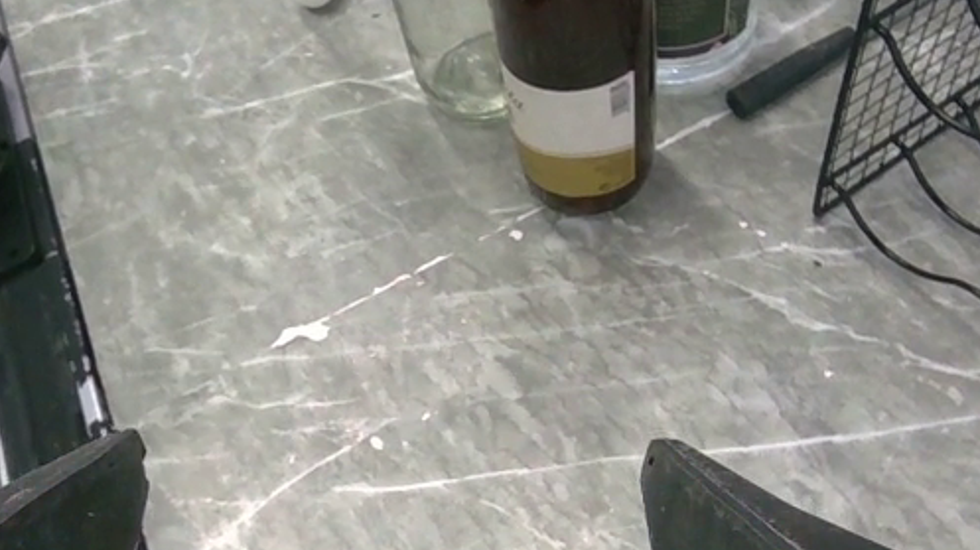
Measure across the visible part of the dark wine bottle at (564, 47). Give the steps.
True span ≈ 6.9 cm
Endpoints: (499, 49), (652, 45)
Span in the image = √((652 - 499)² + (49 - 45)²) = 153 px
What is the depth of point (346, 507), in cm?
43.6
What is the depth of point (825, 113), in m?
0.477
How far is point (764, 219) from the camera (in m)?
0.456
